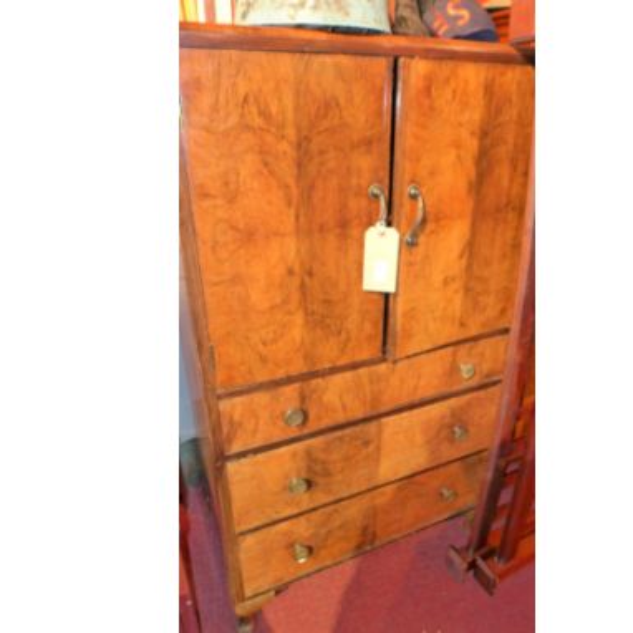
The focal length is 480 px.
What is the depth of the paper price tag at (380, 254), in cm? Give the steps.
Endpoints: (381, 224), (378, 293)
Real size ≈ 14.3 cm
Apparent size = √((381 − 378)² + (293 − 224)²) = 69 px
Distance = focal length × real size / apparent size = 480 × 14.3 / 69 = 99.5 cm
